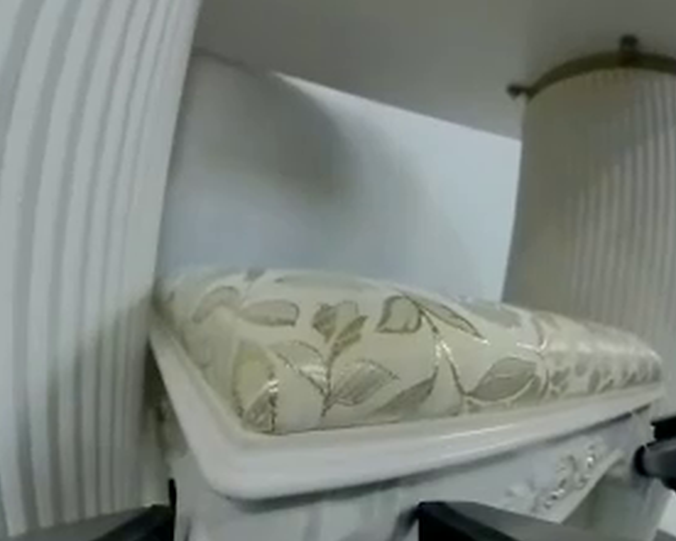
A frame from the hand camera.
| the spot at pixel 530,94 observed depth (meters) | 0.48 |
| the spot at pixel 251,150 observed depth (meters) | 0.55 |
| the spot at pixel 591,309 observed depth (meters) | 0.36 |
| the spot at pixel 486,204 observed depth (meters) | 0.87 |
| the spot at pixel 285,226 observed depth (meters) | 0.60 |
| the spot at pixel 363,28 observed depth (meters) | 0.42 |
